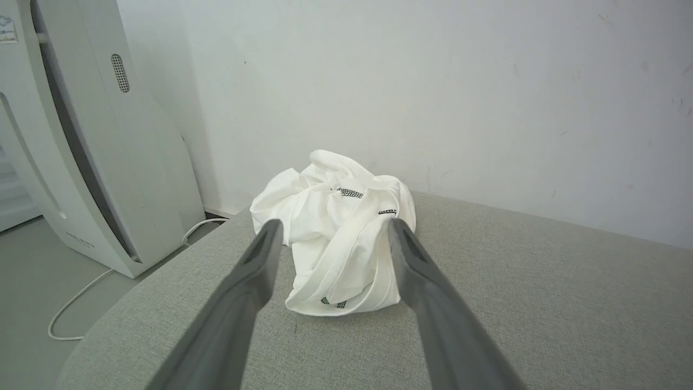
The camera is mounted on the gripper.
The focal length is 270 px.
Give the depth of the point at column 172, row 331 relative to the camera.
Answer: 244 mm
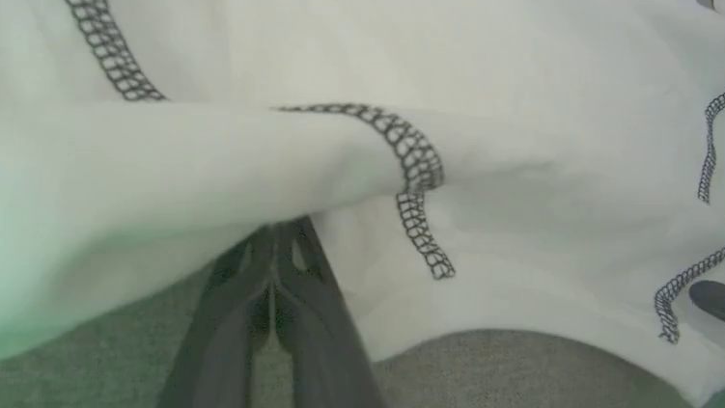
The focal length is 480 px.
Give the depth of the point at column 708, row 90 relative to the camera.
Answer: 234 mm
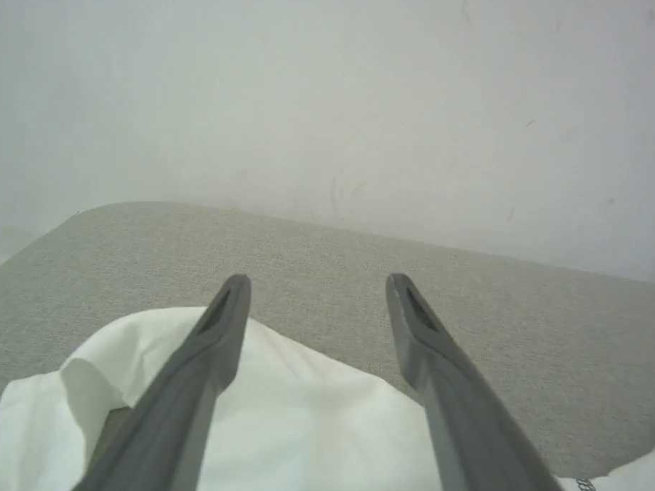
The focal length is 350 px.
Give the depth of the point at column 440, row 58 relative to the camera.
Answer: 411 mm
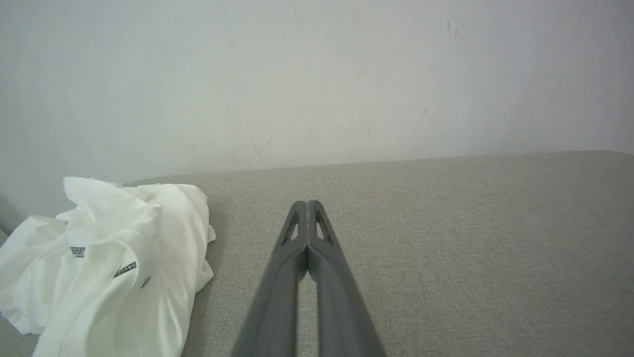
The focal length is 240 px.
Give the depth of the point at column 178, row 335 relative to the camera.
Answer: 179 mm
